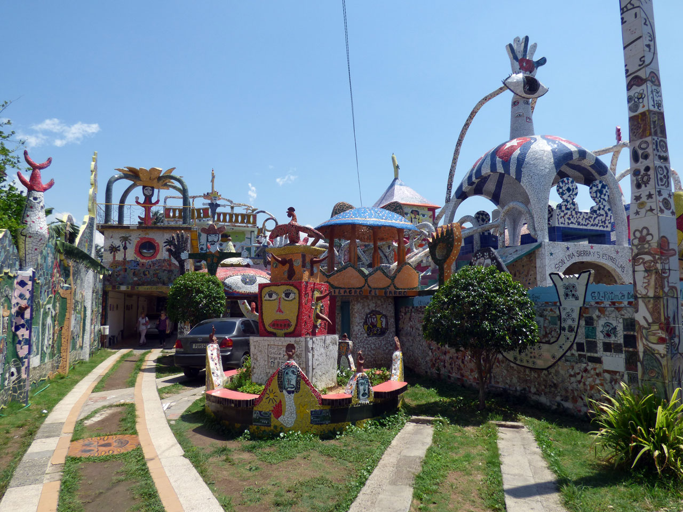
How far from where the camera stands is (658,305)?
5676 mm

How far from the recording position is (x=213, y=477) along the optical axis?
205 inches

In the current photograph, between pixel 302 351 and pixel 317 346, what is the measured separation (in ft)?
1.47

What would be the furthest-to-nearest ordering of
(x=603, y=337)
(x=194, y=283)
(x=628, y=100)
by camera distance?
(x=194, y=283), (x=603, y=337), (x=628, y=100)

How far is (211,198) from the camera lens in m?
34.1

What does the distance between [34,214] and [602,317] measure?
10.8 m

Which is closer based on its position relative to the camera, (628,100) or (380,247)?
(628,100)

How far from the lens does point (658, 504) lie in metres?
4.41

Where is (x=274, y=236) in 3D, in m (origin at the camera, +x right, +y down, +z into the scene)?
(-1.35, -0.40, 9.00)

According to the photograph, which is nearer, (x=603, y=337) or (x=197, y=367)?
(x=603, y=337)

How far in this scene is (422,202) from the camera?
103 feet

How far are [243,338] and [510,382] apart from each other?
21.0 feet

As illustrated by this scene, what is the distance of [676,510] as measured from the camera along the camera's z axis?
4.30 metres

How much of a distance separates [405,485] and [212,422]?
3.76 m

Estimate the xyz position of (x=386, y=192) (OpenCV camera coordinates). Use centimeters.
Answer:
(321, -455, 3222)

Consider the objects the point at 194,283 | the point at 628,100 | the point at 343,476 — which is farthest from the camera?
the point at 194,283

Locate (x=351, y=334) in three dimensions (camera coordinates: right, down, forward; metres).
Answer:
(0.32, 2.40, 13.72)

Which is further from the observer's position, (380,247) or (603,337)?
(380,247)

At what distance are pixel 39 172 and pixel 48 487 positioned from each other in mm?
6776

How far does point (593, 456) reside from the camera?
5.88m

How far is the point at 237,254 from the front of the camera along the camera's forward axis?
15875 mm

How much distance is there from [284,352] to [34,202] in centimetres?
600

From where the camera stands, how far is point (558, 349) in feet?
26.7
